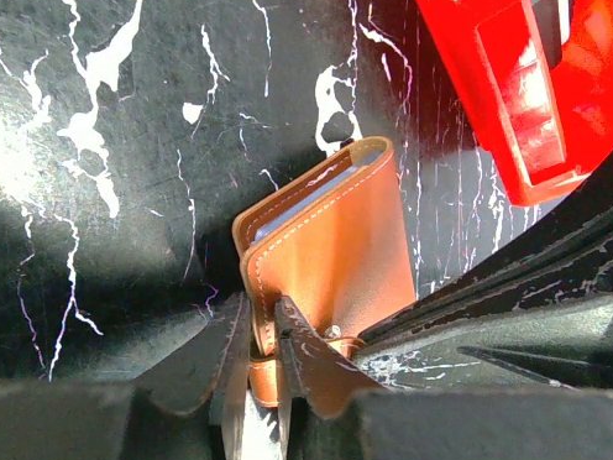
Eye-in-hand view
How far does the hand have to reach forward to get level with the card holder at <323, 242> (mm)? 17 mm along the approach axis.
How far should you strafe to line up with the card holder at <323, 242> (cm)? Approximately 2.0 cm right.
